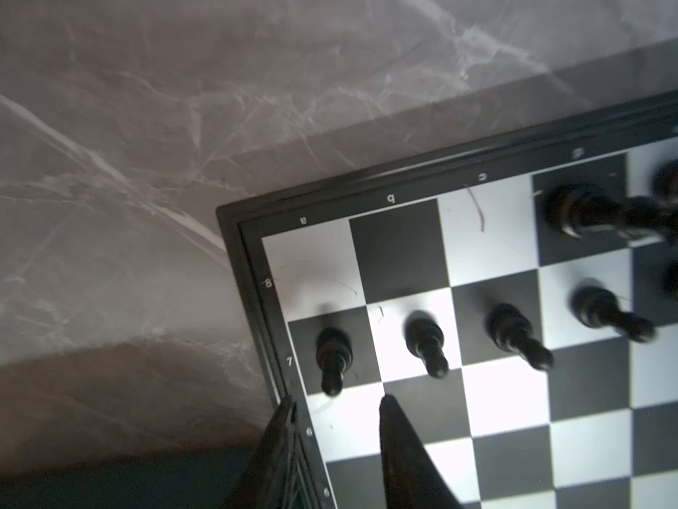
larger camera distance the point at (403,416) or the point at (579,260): The point at (579,260).
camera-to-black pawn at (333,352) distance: 12.1 cm.
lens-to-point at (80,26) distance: 11.9 cm.
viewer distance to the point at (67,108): 12.6 cm.
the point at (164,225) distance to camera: 13.7 cm.
